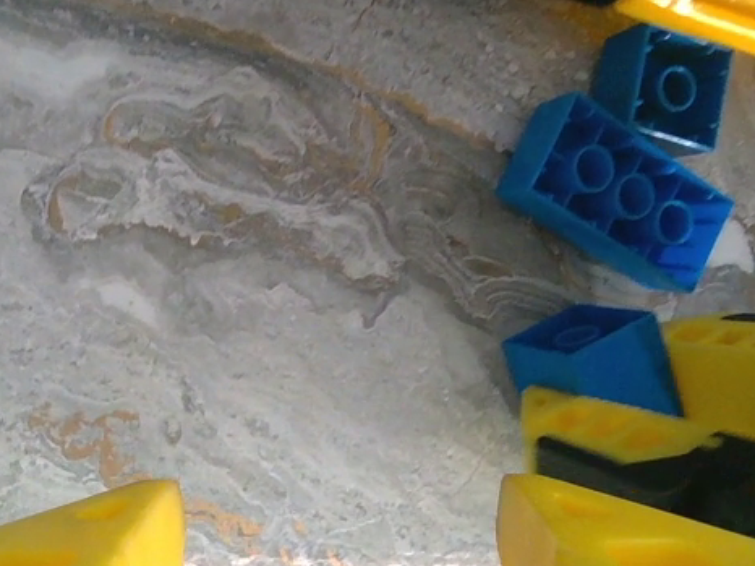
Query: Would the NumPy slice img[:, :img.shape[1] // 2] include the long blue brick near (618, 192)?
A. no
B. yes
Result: A.
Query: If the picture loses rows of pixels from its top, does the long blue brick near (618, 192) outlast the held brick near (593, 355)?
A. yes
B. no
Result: B.
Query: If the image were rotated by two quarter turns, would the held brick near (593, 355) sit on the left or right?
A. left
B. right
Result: A.
